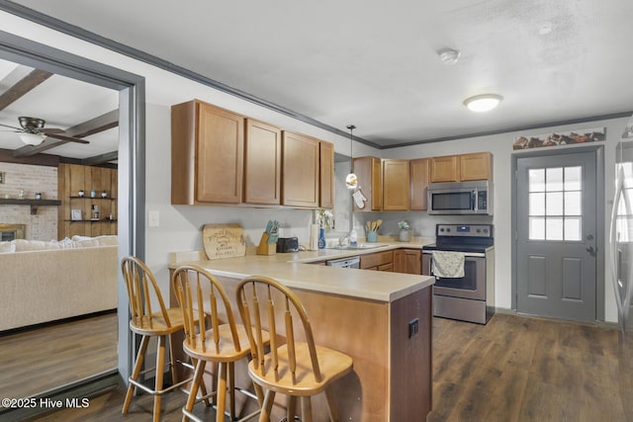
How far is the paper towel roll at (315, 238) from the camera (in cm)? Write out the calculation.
Endpoints: (315, 223), (314, 250)
True size ≈ 29.5 cm
Apparent size = √((315 - 314)² + (250 - 223)²) = 27 px
Focal length ≈ 360 px
Depth = focal length · true size / apparent size = 360 · 29.5 / 27 = 393.3 cm
